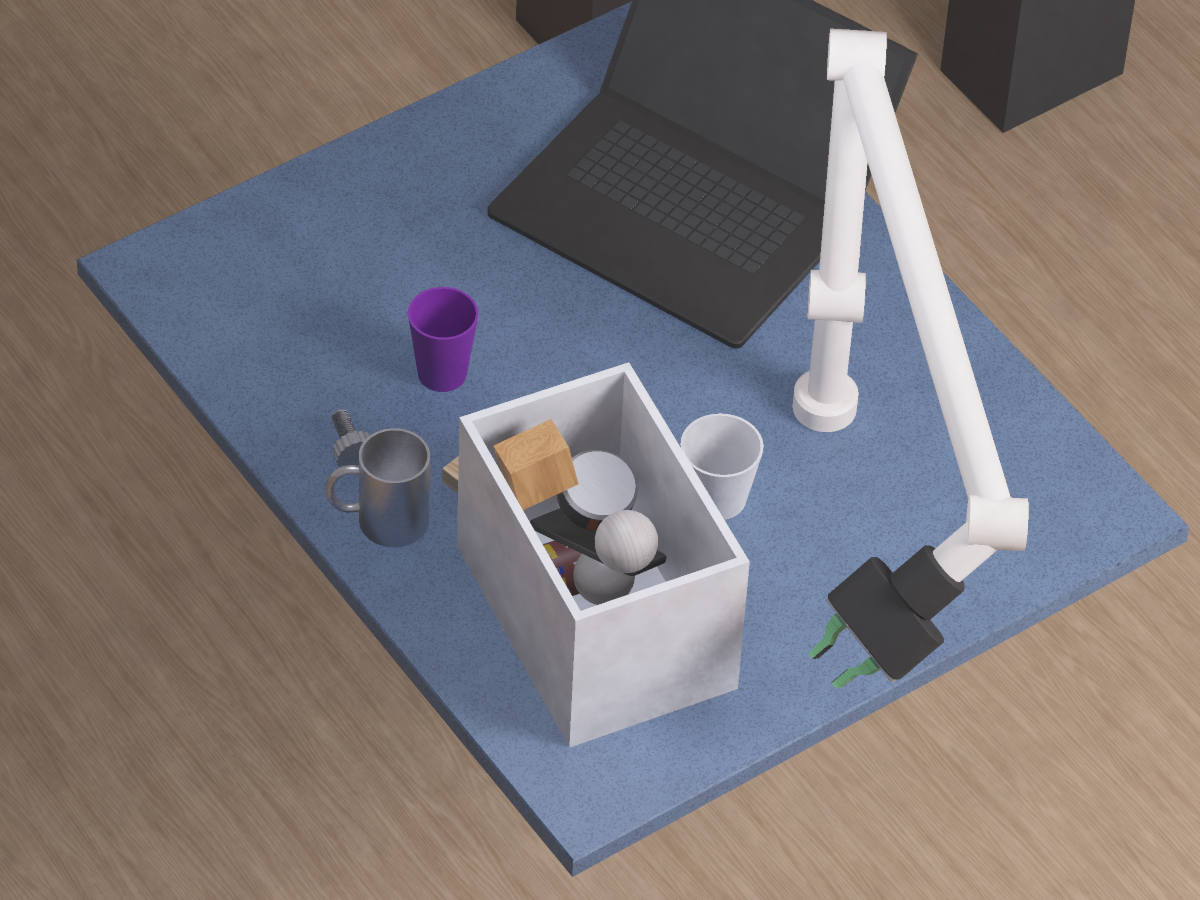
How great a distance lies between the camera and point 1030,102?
6.875 m

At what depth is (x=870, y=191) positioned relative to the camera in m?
6.811

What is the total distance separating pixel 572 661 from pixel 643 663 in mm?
93

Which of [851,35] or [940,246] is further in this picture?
[940,246]

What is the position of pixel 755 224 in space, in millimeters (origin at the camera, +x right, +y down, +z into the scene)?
(181, -263, 5737)

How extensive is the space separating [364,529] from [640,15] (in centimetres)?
78.2

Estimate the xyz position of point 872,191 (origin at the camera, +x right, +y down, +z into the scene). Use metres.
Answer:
(0.377, -0.358, 6.812)

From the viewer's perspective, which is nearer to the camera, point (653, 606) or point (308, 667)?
point (653, 606)

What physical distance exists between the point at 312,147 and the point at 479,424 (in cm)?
163.2

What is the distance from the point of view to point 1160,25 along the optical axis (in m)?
7.040

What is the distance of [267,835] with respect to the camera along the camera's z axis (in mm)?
6077

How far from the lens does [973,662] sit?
628.8cm

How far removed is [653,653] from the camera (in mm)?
5195

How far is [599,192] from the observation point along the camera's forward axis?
18.901 feet

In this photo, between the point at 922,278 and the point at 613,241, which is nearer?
the point at 922,278

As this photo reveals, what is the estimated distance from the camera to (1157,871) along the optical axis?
608.8 cm

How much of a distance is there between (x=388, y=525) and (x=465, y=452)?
166 mm
